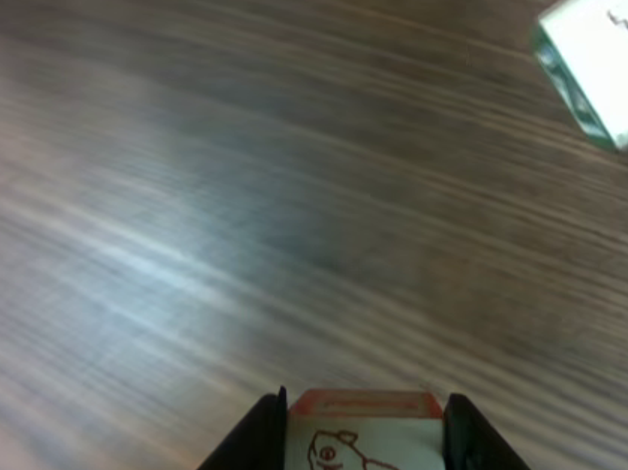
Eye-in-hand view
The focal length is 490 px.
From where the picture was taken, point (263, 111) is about 14.2 centimetres away.
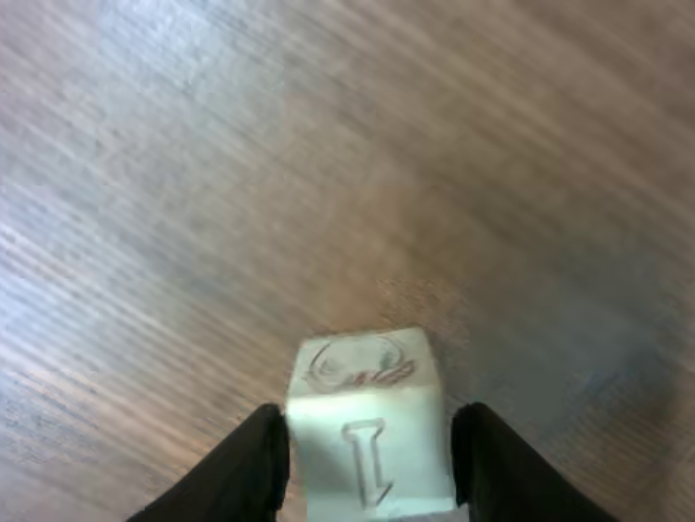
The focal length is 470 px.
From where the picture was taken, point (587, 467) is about 12.6 centimetres away.
